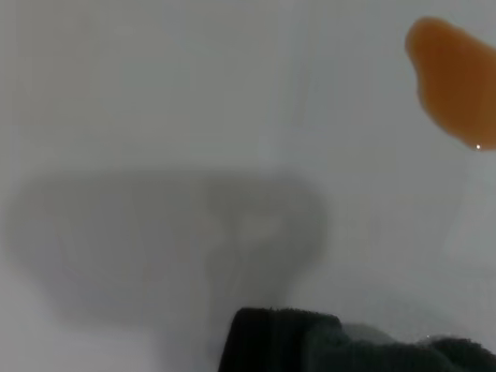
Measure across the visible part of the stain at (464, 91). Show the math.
Actual size ≈ 3.2 cm
Edges: (443, 129), (491, 46)
Size in the image = sqrt((491 - 443)^2 + (129 - 46)^2) = 96 px
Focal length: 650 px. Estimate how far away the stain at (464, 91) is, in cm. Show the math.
Depth = focal length * actual size / size in the image = 650 * 3.2 / 96 = 21.7 cm
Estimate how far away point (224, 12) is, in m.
0.23
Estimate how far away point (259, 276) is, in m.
0.21
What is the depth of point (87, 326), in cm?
21.6
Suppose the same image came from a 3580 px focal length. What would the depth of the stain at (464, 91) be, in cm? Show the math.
Depth = focal length * actual size / size in the image = 3580 * 3.2 / 96 = 119.3 cm
